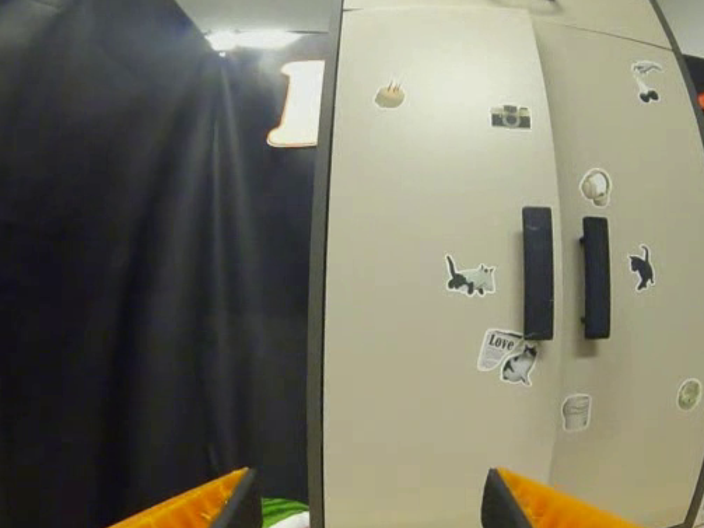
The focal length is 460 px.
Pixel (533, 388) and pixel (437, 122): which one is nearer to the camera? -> Pixel (533, 388)
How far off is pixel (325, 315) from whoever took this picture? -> About 29.7 cm
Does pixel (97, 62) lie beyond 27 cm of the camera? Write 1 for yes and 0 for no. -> 1
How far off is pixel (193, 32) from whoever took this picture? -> About 94.5 cm
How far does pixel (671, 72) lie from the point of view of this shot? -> About 30.3 cm
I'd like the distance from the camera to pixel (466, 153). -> About 30.0 cm
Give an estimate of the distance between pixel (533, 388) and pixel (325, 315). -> About 15.1 cm
